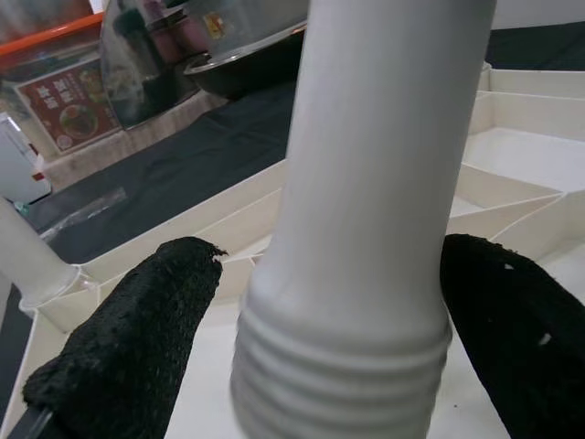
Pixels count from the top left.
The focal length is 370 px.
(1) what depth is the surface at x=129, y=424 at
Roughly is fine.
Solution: 6 centimetres
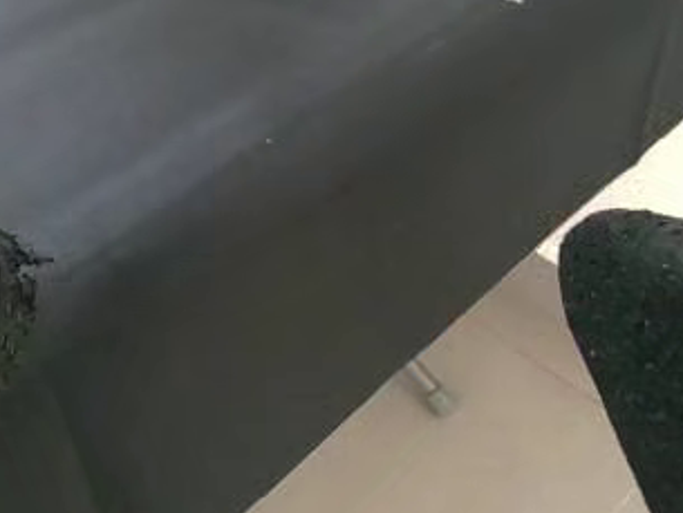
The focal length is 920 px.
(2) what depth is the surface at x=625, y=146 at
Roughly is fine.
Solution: 32 centimetres
